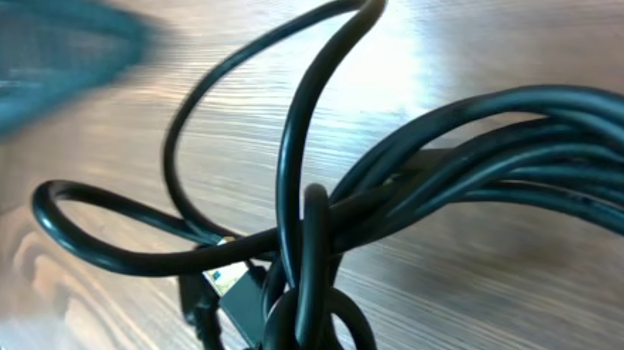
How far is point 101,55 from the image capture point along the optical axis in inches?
6.32

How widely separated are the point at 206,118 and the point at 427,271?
0.217m

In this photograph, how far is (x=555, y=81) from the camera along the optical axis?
20.2 centimetres

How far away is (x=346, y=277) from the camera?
0.260m

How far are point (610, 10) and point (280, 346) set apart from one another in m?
0.189

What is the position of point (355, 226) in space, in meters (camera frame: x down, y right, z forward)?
(0.012, 0.010, 0.111)

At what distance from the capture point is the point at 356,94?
0.270m

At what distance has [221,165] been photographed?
0.345 metres

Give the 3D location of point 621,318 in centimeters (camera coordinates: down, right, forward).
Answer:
(5.4, 11.7, 17.6)

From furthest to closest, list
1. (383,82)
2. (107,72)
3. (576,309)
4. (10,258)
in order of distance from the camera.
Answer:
(10,258) > (383,82) > (576,309) > (107,72)

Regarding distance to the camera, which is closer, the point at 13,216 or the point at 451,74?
the point at 451,74

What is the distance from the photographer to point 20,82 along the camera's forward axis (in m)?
0.144

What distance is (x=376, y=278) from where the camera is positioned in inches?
9.75

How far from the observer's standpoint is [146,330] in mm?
395

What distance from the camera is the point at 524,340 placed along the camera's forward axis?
19.7cm

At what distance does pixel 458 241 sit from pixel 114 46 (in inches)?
6.70

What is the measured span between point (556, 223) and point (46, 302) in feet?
1.957

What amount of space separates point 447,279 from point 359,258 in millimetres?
52

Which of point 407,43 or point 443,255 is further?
point 407,43

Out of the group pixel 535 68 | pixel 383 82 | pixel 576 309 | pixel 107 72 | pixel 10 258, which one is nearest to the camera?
pixel 107 72

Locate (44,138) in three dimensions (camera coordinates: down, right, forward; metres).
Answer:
(-0.051, -0.369, 0.616)

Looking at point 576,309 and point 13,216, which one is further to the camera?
point 13,216

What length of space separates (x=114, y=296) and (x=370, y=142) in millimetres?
325
